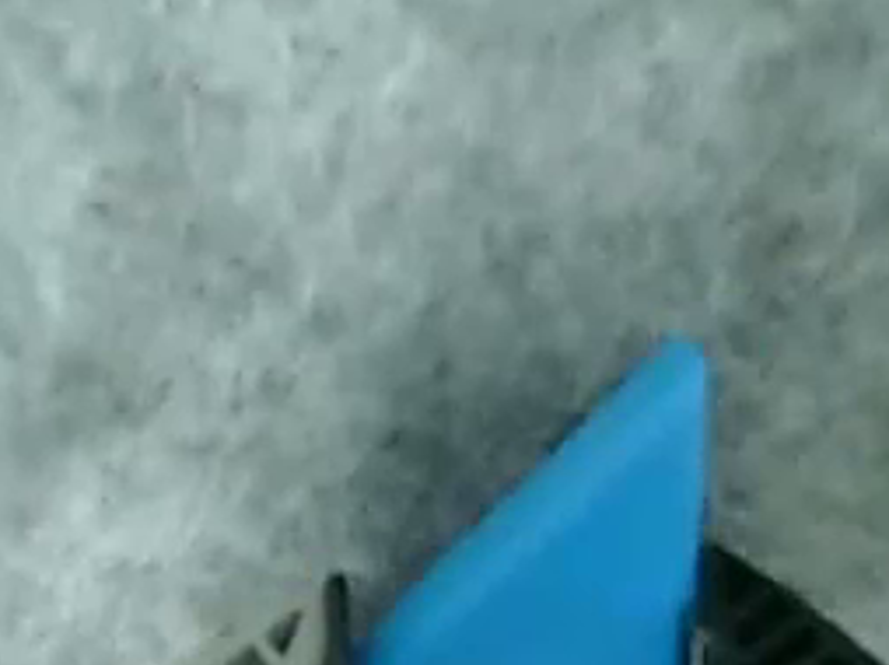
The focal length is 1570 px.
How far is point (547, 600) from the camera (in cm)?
11.3
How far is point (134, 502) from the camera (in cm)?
11.5
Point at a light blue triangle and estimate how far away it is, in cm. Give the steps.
Location: (572, 624)
Opposite edges: (383, 615), (690, 638)
Span in the image = √((690 - 383)² + (638 - 615)²) = 308 px
Actual span ≈ 2.3 cm
Depth = focal length · actual span / span in the image = 1570 · 2.3 / 308 = 11.7 cm
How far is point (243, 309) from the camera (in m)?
0.110
